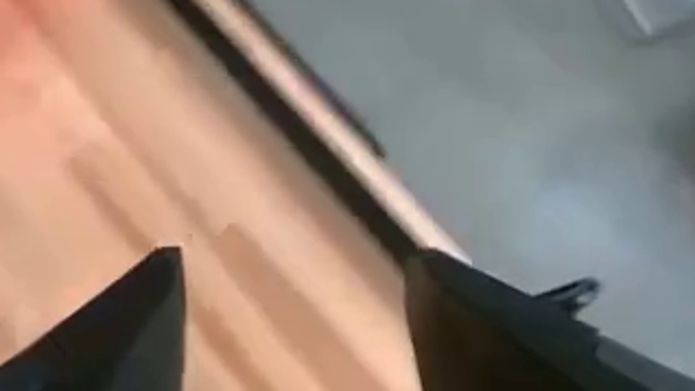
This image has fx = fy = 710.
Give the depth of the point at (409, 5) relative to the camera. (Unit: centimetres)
164.5 centimetres

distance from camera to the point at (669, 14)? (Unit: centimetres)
164.9 centimetres

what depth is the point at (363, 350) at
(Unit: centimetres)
50.5 centimetres

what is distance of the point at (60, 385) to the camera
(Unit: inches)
2.4 inches

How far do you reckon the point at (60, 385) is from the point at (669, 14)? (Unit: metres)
1.793 metres

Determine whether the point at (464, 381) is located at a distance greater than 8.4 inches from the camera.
no

